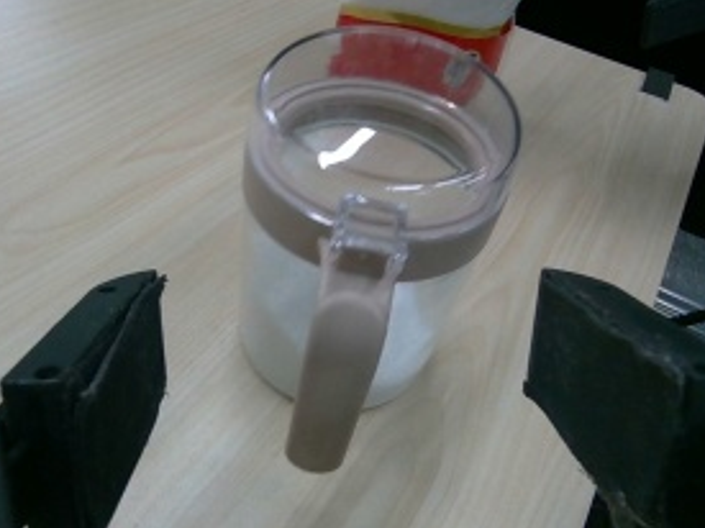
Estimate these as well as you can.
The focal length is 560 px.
Camera distance of the handle at (362, 255)? Round it. -> 5 inches
With the gripper opened to 2 inches, will the handle at (362, 255) fit between the fingers? -> Yes
